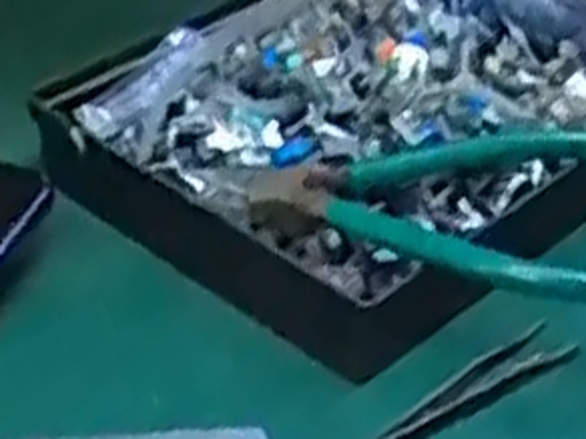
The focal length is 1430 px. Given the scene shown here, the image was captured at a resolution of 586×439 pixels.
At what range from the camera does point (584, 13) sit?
59.5 cm

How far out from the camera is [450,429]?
437mm

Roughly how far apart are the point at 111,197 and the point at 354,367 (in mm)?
110

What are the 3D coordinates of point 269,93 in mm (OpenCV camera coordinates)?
(-9, -48, 549)

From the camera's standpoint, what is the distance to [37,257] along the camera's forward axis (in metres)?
0.503

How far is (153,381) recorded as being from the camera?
1.523 feet

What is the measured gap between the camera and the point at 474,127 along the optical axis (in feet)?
1.731

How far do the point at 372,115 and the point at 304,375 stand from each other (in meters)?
0.112

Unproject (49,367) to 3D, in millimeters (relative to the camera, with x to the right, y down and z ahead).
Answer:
(-80, 49, 468)

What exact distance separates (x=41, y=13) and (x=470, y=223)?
22.8 cm

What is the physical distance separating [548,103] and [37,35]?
0.218m

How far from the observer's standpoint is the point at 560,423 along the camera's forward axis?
0.454 m

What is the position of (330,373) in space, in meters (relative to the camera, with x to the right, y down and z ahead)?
(0.012, 0.051, 0.472)

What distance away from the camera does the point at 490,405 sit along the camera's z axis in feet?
1.465

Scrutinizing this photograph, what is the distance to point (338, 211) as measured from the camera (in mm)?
469

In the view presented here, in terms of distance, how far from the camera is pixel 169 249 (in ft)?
1.662

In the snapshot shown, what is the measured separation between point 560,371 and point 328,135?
12.3 centimetres
